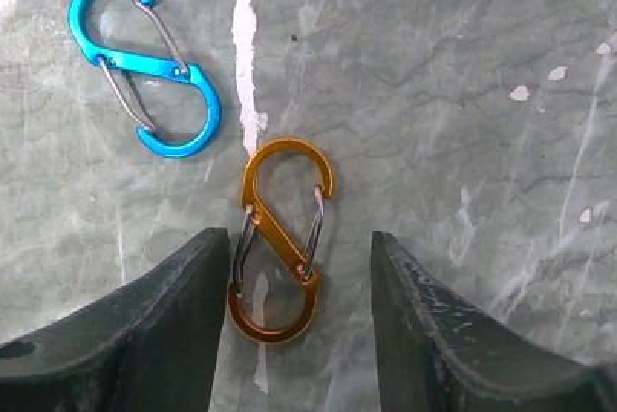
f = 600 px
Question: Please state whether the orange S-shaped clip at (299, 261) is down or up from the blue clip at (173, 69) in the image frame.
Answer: down

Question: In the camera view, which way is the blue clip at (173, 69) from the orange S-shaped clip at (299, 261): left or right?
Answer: left

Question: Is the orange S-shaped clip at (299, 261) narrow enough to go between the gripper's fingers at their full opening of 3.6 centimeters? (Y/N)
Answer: Y

